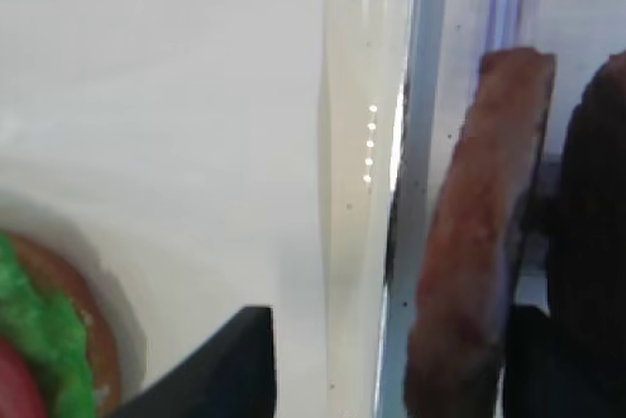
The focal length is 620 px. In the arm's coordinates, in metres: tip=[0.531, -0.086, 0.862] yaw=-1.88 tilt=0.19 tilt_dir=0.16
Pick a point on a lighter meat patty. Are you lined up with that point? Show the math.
Lighter meat patty: pixel (469, 316)
Going straight down, the gripper lands at: (408, 247)
Error right in the image ~ 0.015 m
Error up in the image ~ 0.013 m (measured parallel to the ground, though from here the point appears below the landing spot)
Image right, in the arm's axes = (cos(yaw), sin(yaw)) = (cos(-1.88), sin(-1.88)) = (-0.304, -0.953)
Image up, in the arm's axes = (-sin(yaw), cos(yaw)) = (0.953, -0.304)
Move = error right * image right + error up * image up = 0.015 * (-0.304, -0.953) + 0.013 * (0.953, -0.304) = (0.008, -0.018) m
New position = tip + move = (0.531, -0.086) + (0.008, -0.018) = (0.539, -0.104) m
Distance to move = sqrt(0.008**2 + (-0.018)**2) = 0.01970 m
Lined up (within 0.02 m)? 0.01970 < 0.02, so yes
